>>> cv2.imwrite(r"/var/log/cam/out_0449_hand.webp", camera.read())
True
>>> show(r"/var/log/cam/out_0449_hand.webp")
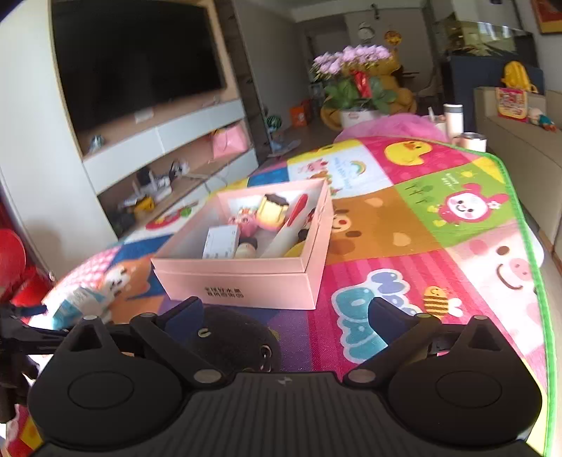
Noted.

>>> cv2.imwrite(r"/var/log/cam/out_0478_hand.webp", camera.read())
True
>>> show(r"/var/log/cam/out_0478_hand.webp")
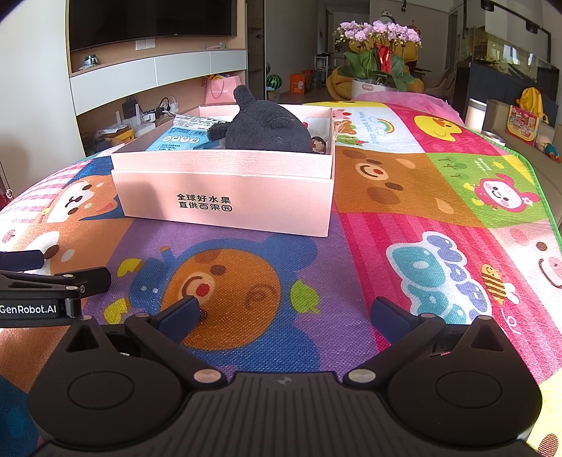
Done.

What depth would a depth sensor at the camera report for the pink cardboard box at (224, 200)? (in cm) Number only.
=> 19.9
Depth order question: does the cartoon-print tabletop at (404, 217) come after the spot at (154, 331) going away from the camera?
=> yes
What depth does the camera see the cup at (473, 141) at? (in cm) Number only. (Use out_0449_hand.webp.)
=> 58.6
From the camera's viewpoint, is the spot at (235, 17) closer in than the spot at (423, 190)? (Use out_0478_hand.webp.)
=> no
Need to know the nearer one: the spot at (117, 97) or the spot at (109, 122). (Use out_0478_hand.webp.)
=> spot at (117, 97)
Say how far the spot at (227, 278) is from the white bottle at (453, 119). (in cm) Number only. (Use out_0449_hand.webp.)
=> 85.4
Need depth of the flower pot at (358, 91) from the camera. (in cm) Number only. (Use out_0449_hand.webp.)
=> 109.1
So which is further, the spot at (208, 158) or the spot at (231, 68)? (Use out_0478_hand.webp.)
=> spot at (231, 68)
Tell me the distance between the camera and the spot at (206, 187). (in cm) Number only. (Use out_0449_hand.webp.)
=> 188.2
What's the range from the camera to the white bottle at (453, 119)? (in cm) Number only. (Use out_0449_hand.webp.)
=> 67.1
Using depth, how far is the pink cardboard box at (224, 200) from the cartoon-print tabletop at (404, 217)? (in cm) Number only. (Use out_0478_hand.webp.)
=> 16.8
